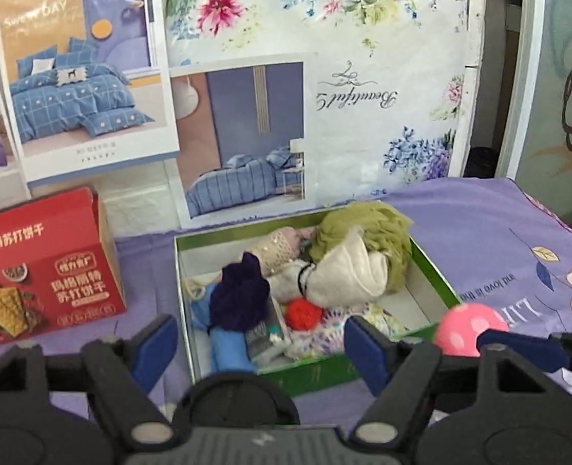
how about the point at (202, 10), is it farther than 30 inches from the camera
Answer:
no
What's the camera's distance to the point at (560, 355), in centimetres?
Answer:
Somewhere near 16.1 centimetres.
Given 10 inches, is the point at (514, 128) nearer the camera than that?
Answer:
no
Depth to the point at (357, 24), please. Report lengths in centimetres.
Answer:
Roughly 45.4 centimetres.
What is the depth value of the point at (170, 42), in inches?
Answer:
Depth: 15.8 inches.
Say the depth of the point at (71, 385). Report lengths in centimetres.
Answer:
8.2 centimetres.
